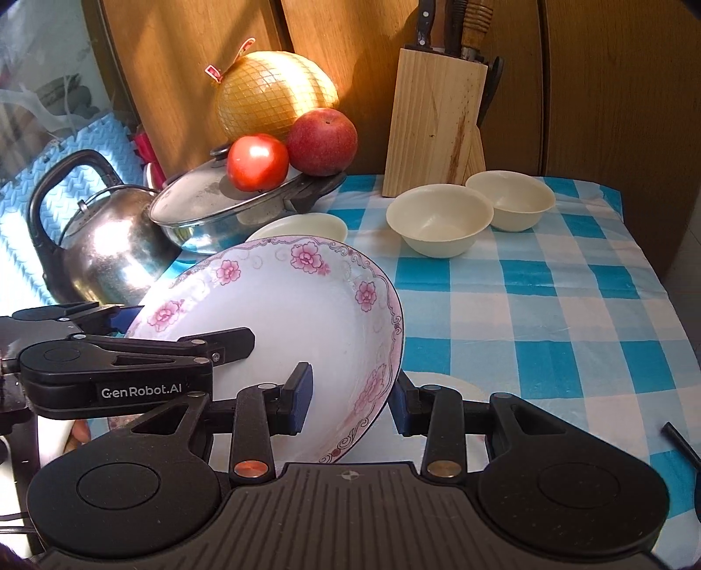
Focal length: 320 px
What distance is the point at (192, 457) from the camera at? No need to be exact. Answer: Approx. 2 in
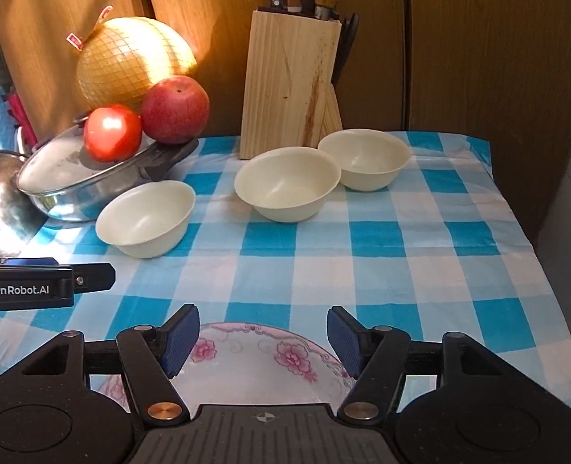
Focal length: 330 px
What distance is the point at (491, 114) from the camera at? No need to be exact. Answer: Approx. 18 in
